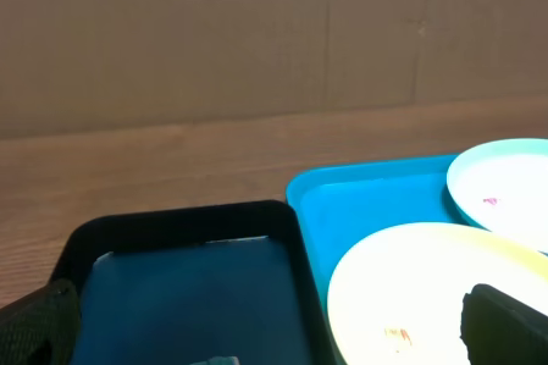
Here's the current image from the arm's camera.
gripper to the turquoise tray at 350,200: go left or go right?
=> right
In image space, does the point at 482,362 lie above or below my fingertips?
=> below
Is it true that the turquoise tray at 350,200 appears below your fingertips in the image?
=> no
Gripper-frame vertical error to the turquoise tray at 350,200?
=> down 5.8 inches
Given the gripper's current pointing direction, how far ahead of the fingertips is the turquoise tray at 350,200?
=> 11.1 inches
